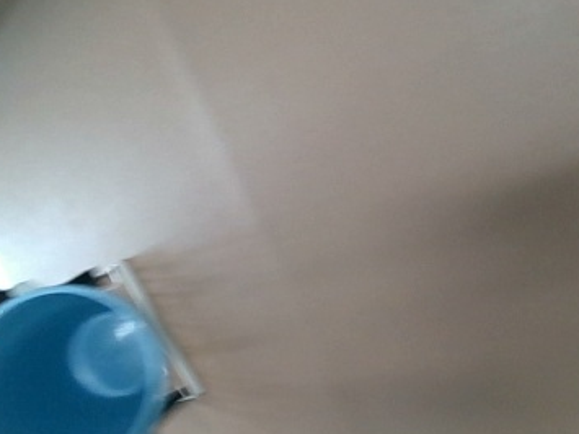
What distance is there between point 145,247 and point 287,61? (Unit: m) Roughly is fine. Around 0.39 m
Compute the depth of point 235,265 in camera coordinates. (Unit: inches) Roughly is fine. Around 30 in
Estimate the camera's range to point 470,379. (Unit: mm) Around 582 mm
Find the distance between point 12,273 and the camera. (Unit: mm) Around 1222 mm
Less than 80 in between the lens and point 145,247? Yes
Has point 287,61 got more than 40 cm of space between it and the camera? Yes
